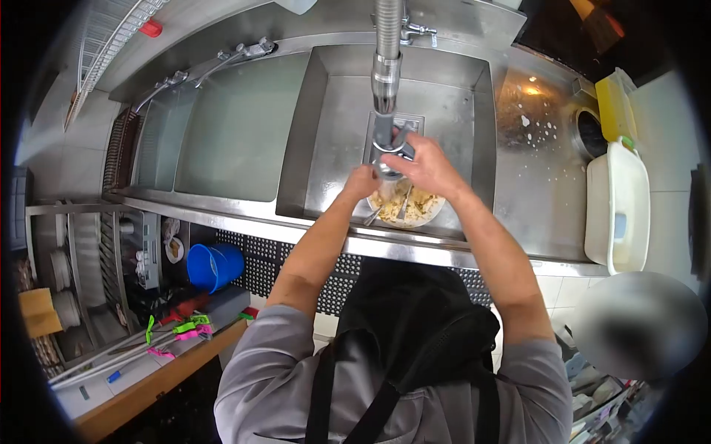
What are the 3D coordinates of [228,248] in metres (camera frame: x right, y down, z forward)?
(-0.979, 0.196, 1.492)

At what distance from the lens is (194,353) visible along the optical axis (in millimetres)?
902

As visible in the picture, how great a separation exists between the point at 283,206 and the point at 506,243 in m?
0.56

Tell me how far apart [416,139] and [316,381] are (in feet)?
1.14

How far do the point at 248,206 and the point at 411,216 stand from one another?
490mm

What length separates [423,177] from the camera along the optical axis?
1.074 feet

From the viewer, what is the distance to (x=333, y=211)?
0.45 m

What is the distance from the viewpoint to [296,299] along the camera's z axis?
31.8cm

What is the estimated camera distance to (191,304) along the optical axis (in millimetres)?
1068

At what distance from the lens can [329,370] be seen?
20.8cm

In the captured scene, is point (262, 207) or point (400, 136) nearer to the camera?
point (400, 136)

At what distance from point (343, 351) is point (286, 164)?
20.15 inches

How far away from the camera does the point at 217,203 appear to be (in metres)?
0.60

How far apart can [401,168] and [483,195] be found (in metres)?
0.38

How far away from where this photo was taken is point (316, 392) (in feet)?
0.58

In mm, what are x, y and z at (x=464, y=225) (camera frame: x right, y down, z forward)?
(163, 5, 332)

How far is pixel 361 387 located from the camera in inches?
7.43

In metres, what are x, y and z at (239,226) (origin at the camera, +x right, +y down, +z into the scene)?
(-0.319, 0.010, 0.543)

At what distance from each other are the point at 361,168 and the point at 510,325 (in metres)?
0.44
